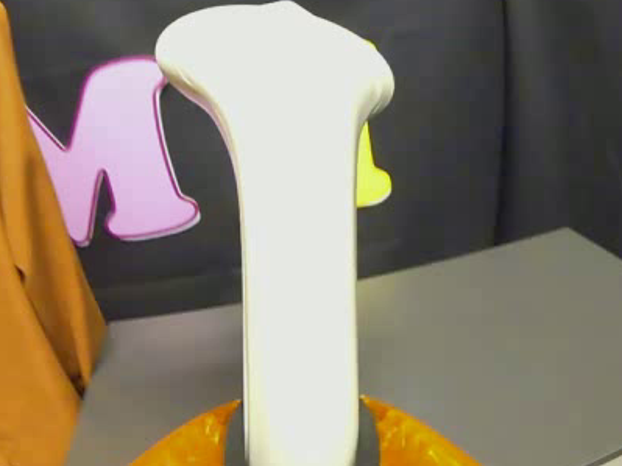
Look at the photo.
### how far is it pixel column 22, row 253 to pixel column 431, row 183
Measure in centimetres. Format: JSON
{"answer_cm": 69.9}

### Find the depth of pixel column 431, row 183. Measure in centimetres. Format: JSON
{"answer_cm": 87.5}

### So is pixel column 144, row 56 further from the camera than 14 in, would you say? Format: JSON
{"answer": true}

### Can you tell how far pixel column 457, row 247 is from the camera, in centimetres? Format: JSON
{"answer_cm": 95.1}

